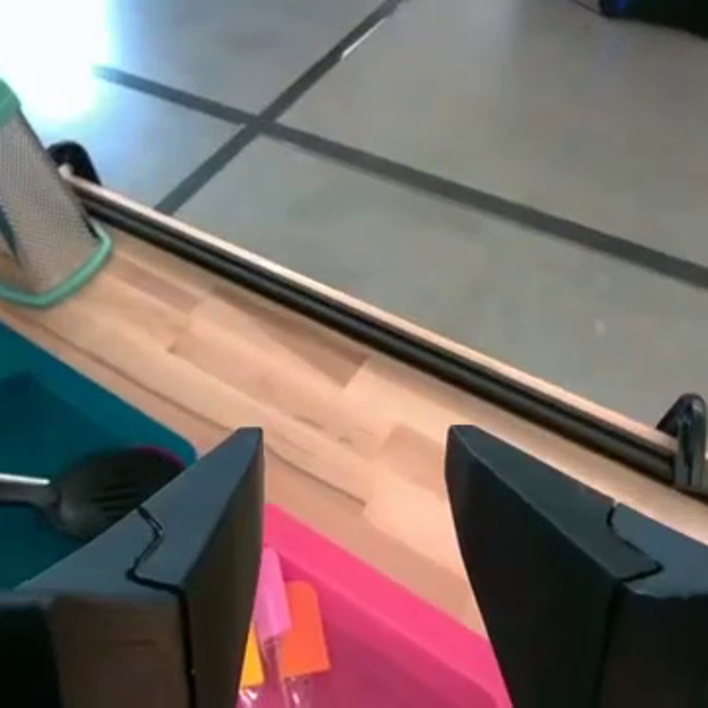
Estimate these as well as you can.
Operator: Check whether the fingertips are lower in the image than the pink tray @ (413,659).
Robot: no
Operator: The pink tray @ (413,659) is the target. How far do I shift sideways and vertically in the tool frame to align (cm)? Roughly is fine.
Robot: 6 centimeters right / 29 centimeters down
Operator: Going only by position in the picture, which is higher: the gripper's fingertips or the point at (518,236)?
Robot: the point at (518,236)
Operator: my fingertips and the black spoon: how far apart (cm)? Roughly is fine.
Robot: 41 centimeters
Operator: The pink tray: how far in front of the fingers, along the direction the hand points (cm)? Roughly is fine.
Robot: 23 centimeters
